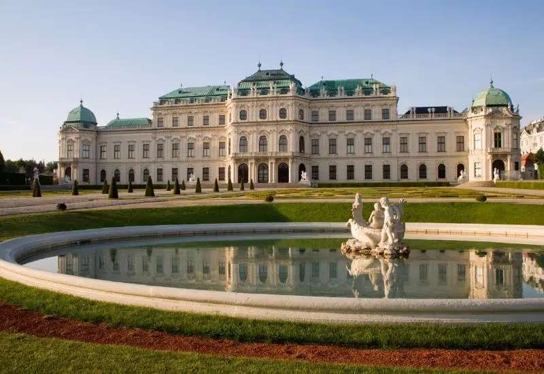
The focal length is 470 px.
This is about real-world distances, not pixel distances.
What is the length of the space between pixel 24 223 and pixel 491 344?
19.5 meters

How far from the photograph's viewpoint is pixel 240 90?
66062mm

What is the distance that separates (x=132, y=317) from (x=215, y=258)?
7257 millimetres

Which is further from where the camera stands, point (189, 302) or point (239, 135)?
point (239, 135)

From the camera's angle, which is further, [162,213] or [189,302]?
[162,213]

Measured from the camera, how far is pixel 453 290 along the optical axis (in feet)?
34.4

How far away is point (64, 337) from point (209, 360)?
254cm

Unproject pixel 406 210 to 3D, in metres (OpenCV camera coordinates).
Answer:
(7.60, 1.33, 26.48)

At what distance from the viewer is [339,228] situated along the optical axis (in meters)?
21.8

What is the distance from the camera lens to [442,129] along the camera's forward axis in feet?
211

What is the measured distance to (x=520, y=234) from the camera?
751 inches

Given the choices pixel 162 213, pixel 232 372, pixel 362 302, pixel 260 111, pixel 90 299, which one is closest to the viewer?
pixel 232 372

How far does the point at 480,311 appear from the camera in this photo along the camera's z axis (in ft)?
24.8

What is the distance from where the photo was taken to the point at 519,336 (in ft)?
22.8

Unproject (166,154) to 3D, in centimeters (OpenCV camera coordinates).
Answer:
(-1627, -508, 7200)

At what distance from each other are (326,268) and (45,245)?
9835 millimetres

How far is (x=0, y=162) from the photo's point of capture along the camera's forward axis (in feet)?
196

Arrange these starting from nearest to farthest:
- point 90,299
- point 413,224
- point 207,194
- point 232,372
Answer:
1. point 232,372
2. point 90,299
3. point 413,224
4. point 207,194

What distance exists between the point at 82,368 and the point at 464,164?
6501cm

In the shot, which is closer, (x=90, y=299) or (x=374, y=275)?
(x=90, y=299)

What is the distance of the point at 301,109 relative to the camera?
65875 millimetres

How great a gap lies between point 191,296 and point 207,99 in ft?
214

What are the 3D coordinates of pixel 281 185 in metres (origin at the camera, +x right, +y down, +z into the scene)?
(1.18, -0.22, 59.97)
